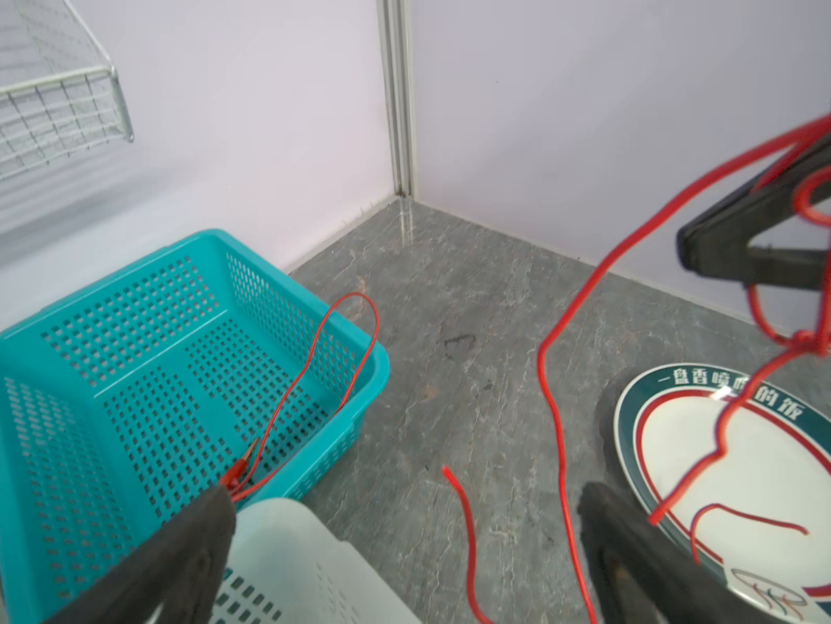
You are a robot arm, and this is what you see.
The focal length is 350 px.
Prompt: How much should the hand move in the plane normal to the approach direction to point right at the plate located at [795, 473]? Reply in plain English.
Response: Shift 13.5 inches to the right and 6.5 inches down.

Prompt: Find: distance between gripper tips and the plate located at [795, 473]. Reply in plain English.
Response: Distance is 16.0 inches.

